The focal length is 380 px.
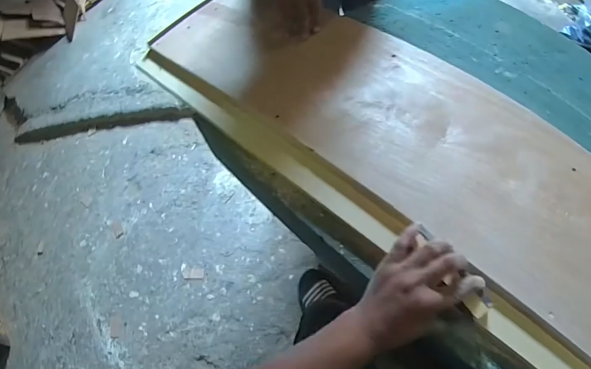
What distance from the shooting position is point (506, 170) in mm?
494

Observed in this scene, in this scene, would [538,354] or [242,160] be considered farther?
[242,160]

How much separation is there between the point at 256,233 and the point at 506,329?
1011mm

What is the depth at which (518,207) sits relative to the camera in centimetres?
46.2

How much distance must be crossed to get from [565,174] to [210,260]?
1.143 meters

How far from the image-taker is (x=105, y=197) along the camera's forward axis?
159.9 cm

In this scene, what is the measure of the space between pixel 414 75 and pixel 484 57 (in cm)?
22.3

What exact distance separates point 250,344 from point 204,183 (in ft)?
2.167

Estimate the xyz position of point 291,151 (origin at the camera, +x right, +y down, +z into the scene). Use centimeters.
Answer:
(-0.7, -5.3, 60.4)

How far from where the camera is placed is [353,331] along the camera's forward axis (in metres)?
0.402

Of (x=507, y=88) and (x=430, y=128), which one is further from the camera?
(x=507, y=88)

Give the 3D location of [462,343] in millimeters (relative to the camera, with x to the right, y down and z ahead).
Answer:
(217, 208, 432)

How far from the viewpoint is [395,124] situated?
576mm

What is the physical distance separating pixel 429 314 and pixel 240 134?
1.451 ft

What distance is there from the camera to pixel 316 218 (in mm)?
560

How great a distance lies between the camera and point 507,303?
1.340 ft

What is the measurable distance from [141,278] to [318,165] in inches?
41.81

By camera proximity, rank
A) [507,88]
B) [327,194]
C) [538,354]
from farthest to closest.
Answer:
1. [507,88]
2. [327,194]
3. [538,354]

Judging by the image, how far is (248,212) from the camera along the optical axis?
4.459 ft

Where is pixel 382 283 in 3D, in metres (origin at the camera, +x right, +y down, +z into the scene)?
(0.099, 0.113, 0.413)

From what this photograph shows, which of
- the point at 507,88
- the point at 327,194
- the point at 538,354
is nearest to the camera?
the point at 538,354

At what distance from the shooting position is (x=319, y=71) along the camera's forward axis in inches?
26.06
